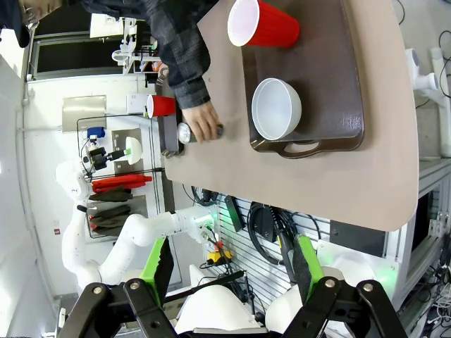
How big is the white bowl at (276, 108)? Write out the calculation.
Physical size ≈ 11.3 cm
Edge pixels: (276, 78), (276, 139)
Apparent size = 139 − 78 = 61 px
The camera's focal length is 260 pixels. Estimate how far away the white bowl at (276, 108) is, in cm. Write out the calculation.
Distance = focal length × physical size / apparent size = 260 × 11.3 / 61 = 48.2 cm
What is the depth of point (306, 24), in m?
0.399
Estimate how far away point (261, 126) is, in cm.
49.2
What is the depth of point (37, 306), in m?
2.903
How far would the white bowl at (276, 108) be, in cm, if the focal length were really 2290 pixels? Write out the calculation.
Distance = focal length × physical size / apparent size = 2290 × 11.3 / 61 = 424.2 cm
